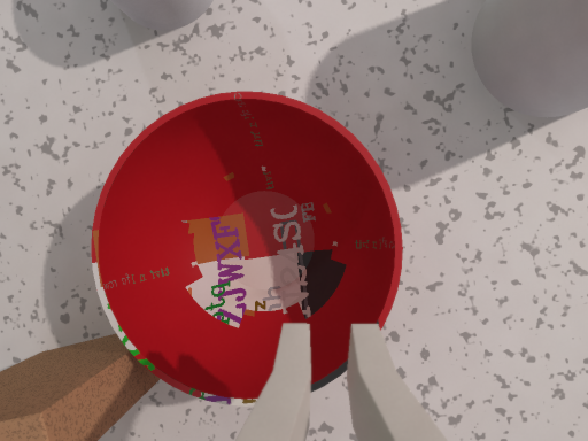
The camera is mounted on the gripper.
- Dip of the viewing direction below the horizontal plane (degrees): 86
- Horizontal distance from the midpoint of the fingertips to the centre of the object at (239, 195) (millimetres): 45
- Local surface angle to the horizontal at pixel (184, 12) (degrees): 88
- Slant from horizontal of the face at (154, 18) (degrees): 88
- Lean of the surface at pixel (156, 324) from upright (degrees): 18
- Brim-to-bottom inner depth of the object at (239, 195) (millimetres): 67
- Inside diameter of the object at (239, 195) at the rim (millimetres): 130
